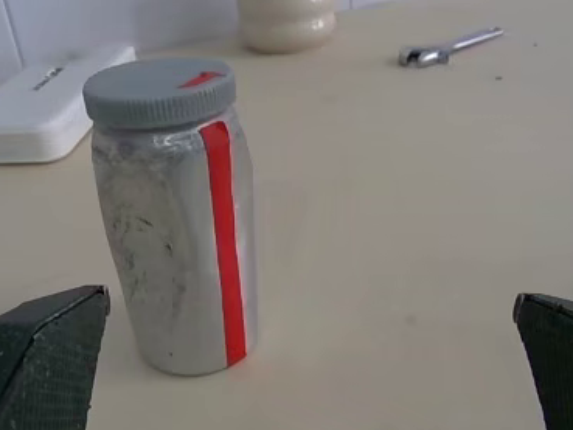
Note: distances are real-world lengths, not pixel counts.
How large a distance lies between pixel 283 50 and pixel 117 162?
0.48m

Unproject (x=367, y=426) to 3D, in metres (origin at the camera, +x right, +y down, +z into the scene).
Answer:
(0.028, 0.075, 0.211)

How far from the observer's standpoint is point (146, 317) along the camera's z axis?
22.2cm

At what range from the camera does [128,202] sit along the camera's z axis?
7.79 inches

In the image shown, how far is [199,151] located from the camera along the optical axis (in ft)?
0.63

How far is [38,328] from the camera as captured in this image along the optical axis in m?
0.07

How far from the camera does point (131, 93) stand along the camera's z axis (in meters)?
0.18

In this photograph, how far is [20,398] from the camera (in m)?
0.07

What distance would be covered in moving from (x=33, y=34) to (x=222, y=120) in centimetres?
53.8

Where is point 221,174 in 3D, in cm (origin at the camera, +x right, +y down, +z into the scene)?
(-2.1, -1.3, 20.0)

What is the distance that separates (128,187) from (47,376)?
127 millimetres

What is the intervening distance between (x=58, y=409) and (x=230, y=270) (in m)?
0.14

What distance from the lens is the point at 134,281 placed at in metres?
0.21

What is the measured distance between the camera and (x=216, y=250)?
0.21 meters

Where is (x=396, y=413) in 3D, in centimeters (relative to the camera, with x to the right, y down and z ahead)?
(4.0, 7.2, 21.6)

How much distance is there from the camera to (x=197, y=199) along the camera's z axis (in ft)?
0.65

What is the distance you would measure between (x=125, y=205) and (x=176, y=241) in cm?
2.0
